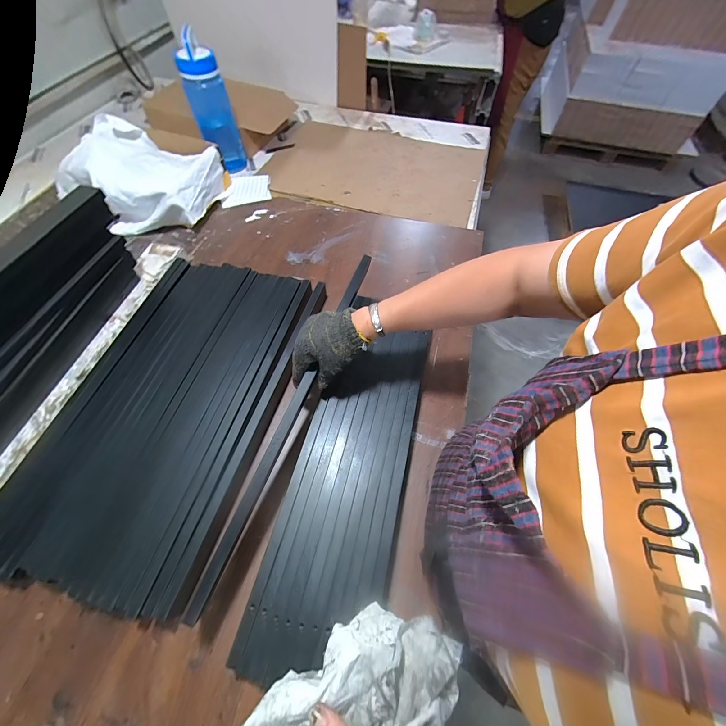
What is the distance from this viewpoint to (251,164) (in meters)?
1.008

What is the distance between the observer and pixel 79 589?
381 mm

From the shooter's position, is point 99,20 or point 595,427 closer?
point 595,427

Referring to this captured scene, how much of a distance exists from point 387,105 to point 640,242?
207.8cm

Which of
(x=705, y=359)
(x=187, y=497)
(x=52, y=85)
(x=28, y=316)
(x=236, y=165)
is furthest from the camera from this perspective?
(x=52, y=85)

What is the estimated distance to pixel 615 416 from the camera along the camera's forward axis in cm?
19.1

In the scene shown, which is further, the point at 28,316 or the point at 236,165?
the point at 236,165

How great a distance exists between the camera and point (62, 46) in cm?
109.1

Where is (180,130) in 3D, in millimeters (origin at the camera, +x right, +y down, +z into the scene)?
(-651, -830, 1115)

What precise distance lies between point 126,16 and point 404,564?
1.926 meters

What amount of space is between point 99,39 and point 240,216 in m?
0.964

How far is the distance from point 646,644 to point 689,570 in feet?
0.128

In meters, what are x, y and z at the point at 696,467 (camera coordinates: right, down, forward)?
(0.163, 0.051, 0.153)

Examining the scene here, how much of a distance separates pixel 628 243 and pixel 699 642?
0.787 ft

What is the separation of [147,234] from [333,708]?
0.937m

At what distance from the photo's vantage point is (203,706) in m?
0.355

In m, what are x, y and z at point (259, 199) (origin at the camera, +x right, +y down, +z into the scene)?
(-0.287, -0.455, 0.866)

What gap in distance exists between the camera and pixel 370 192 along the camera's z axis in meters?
0.903

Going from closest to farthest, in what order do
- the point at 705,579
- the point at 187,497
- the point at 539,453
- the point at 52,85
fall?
the point at 705,579
the point at 539,453
the point at 187,497
the point at 52,85

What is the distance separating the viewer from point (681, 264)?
7.38 inches

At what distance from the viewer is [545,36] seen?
1.595 m

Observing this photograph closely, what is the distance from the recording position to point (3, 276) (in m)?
0.486
